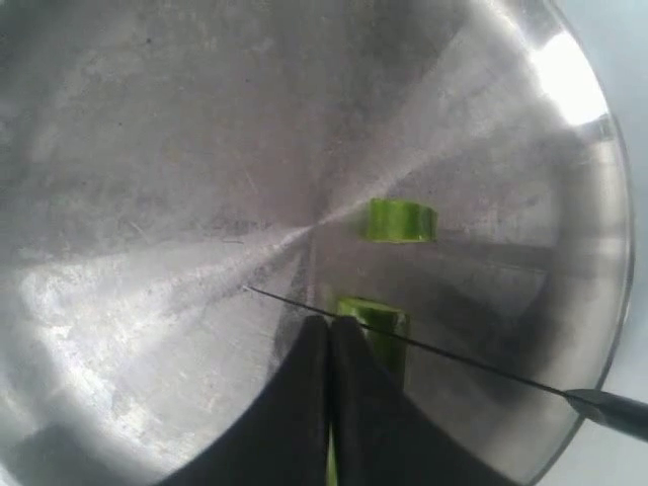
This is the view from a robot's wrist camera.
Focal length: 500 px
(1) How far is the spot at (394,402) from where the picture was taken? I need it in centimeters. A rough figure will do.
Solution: Estimated at 8 centimeters.
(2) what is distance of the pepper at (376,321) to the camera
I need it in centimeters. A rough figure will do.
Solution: The depth is 18 centimeters.
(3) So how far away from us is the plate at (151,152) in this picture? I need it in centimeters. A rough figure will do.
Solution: It's roughly 19 centimeters from the lens.
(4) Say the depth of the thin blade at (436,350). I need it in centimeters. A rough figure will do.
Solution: 20 centimeters from the camera.
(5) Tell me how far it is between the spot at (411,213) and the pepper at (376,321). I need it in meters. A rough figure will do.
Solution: Looks like 0.04 meters.
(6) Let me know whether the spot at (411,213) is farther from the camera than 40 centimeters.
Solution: No.
